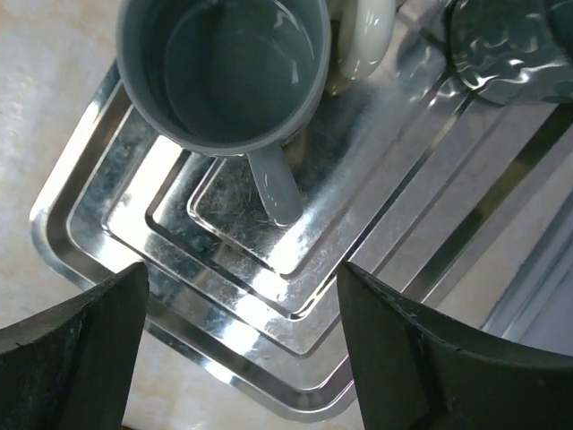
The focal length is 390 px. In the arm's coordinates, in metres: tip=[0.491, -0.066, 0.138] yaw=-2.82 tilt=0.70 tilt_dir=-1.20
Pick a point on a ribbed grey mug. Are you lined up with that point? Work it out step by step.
Ribbed grey mug: at (225, 58)
Going straight down, the gripper lands at: (252, 219)
Offset right in the picture: about -0.018 m
Offset up in the picture: about 0.102 m
Picture right, in the arm's axes = (cos(yaw), sin(yaw)) = (cos(-2.82), sin(-2.82)) = (-0.949, -0.316)
Picture up, in the arm's axes = (-sin(yaw), cos(yaw)) = (0.316, -0.949)
Move = offset right * picture right + offset up * picture up = -0.018 * (-0.949, -0.316) + 0.102 * (0.316, -0.949) = (0.049, -0.091) m
Goal = tip + move = (0.491, -0.066) + (0.049, -0.091) = (0.540, -0.157) m
Length of the move = sqrt(0.049^2 + (-0.091)^2) = 0.103 m
Lined up (within 0.02 m)? 0.103 >= 0.02, so no
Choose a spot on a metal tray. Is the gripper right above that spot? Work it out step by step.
Metal tray: at (422, 163)
Going straight down, the gripper lands at: (252, 219)
Offset right in the picture: about 0.109 m
Offset up in the picture: about 0.039 m
Picture right, in the arm's axes = (cos(yaw), sin(yaw)) = (cos(-2.82), sin(-2.82)) = (-0.949, -0.316)
Picture up, in the arm's axes = (-sin(yaw), cos(yaw)) = (0.316, -0.949)
Move = offset right * picture right + offset up * picture up = 0.109 * (-0.949, -0.316) + 0.039 * (0.316, -0.949) = (-0.091, -0.071) m
Goal = tip + move = (0.491, -0.066) + (-0.091, -0.071) = (0.400, -0.137) m
Length of the move = sqrt((-0.091)^2 + (-0.071)^2) = 0.115 m
Lined up (within 0.02 m)? 0.115 >= 0.02, so no
